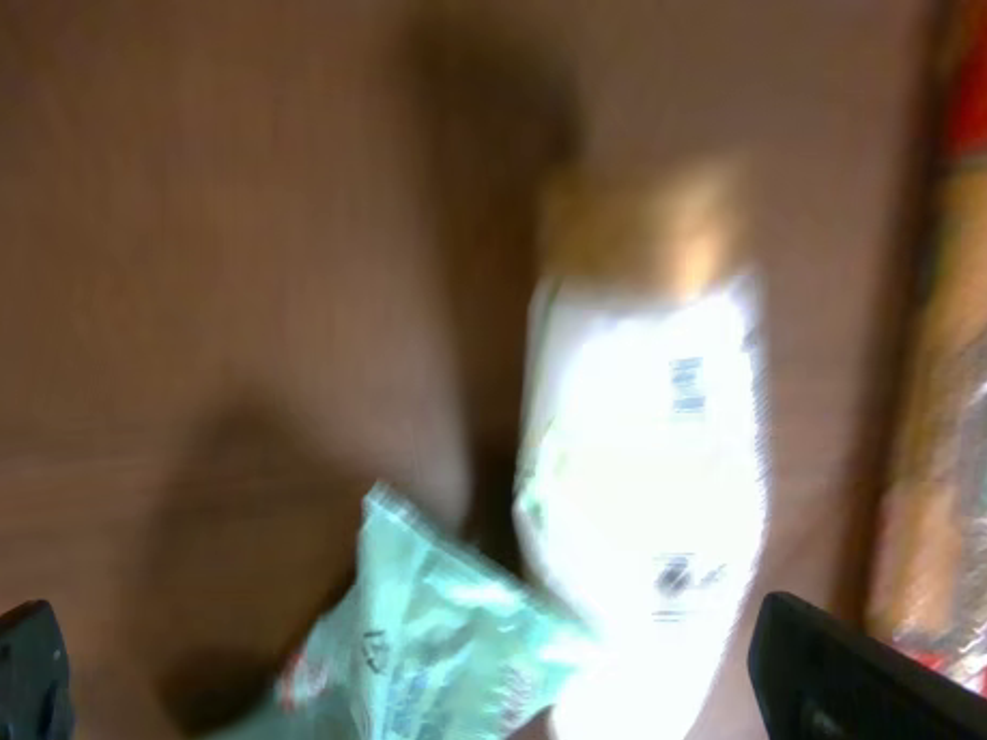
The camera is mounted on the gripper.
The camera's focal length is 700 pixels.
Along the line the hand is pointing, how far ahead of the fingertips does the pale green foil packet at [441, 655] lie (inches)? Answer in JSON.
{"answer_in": 1.9}
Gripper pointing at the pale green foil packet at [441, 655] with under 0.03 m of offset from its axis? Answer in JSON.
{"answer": false}
